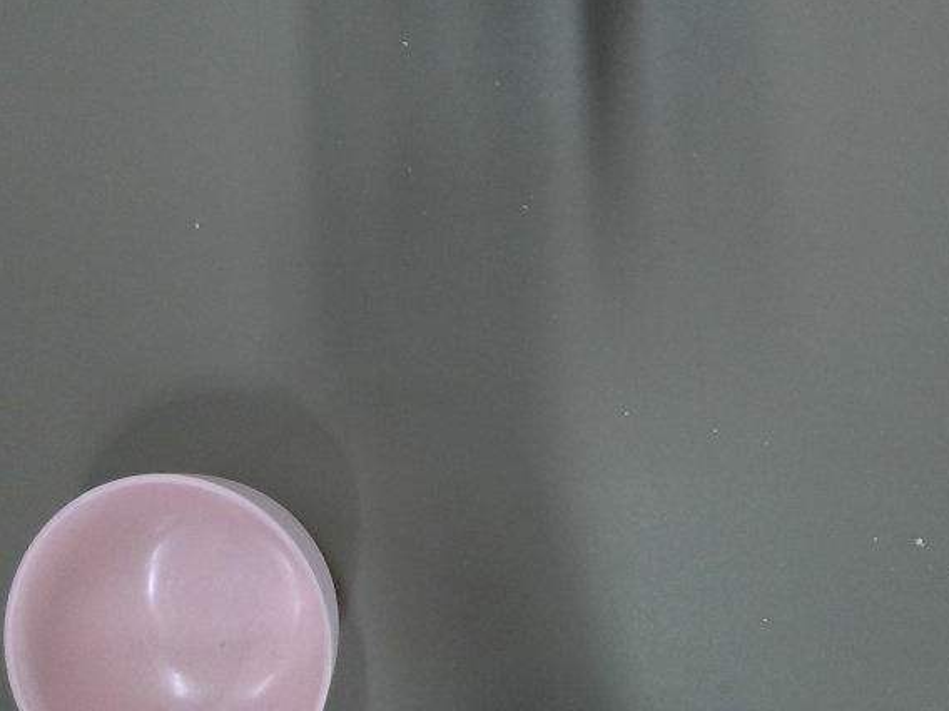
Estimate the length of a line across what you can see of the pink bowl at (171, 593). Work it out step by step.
Real span ≈ 12.7 cm
Edge pixels: (10, 592), (333, 592)
Apparent span = 333 − 10 = 323 px
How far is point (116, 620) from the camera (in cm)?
33.6
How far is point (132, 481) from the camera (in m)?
0.303
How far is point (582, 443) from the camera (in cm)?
34.2
